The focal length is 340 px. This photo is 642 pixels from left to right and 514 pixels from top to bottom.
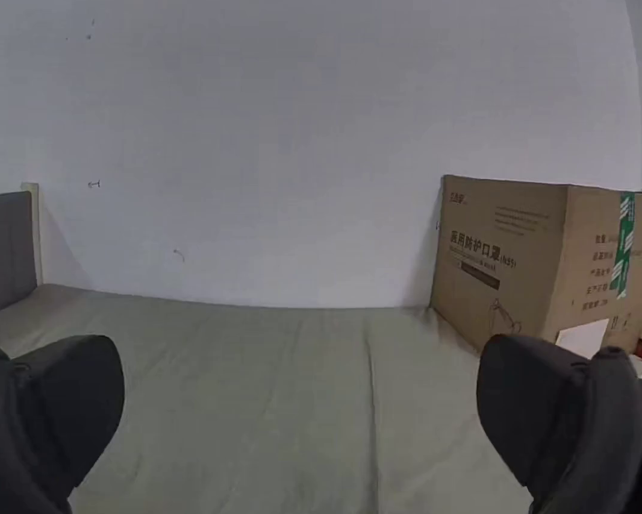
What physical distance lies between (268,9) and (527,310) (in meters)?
1.199

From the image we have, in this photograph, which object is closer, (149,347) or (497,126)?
(149,347)

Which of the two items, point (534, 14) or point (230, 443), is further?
point (534, 14)

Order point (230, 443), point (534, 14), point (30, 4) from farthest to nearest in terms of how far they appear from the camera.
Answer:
point (534, 14) → point (30, 4) → point (230, 443)

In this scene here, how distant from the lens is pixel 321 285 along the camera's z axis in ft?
3.974

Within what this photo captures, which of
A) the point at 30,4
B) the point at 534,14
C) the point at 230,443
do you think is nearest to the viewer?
the point at 230,443

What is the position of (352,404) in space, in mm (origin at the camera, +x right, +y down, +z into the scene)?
(69, 316, 698)

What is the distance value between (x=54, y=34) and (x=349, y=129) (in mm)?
1194

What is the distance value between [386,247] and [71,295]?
1137mm

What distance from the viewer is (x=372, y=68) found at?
1035 mm

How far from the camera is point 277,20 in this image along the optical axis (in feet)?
3.103

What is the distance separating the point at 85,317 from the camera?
88.2 centimetres

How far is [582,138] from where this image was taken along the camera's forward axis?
117.4cm

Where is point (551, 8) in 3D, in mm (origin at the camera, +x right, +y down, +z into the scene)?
(1065, -1013, 1012)

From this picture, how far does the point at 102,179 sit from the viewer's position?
1.007 metres

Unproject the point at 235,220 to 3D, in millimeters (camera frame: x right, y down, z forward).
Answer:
(-285, -117, 1111)

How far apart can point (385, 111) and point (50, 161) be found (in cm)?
123.6

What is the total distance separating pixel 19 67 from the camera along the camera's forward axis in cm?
82.8

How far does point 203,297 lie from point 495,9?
1586mm

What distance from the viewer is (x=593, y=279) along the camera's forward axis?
0.678 metres

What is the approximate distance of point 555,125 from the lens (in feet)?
3.765

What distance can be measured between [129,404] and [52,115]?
104.3 centimetres

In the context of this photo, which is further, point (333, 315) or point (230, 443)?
point (333, 315)
